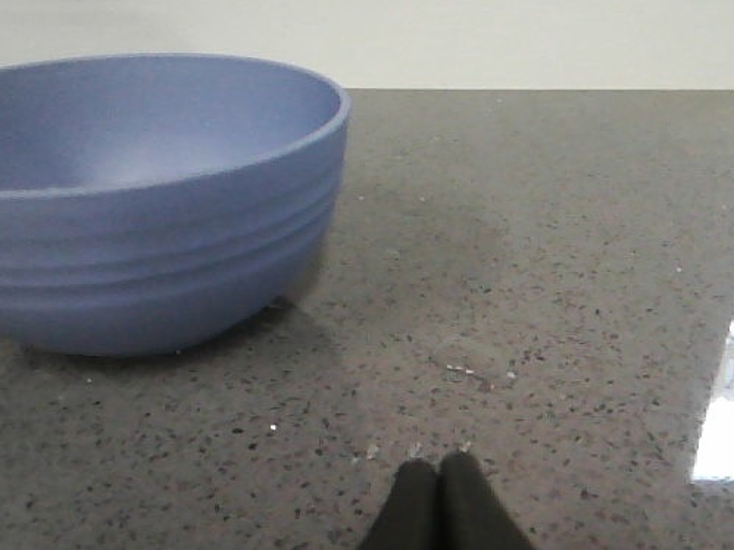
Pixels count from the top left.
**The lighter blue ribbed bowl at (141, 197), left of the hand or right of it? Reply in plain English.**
Horizontally, the lighter blue ribbed bowl at (141, 197) is offset from the gripper to the left.

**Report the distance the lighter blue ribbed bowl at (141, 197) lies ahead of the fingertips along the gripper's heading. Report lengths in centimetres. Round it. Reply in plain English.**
The lighter blue ribbed bowl at (141, 197) lies ahead of the gripper tips, along the gripper axis, by 8 centimetres.

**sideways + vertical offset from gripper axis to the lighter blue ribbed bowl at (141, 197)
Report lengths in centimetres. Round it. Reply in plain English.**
In the gripper's frame, pointing the fingers straight at the lighter blue ribbed bowl at (141, 197) calls for a shift of 7 centimetres to the left and 4 centimetres up.

